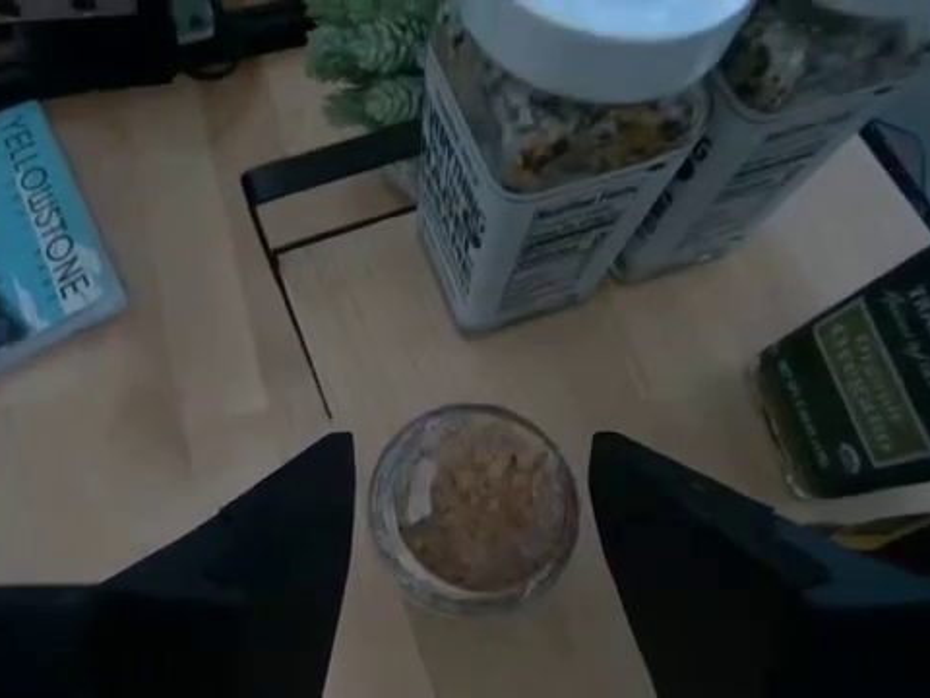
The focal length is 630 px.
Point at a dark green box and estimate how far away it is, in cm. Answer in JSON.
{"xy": [901, 379], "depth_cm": 12.1}
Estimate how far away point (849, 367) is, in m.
0.134
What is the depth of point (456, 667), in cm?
14.5
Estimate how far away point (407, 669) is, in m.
0.279
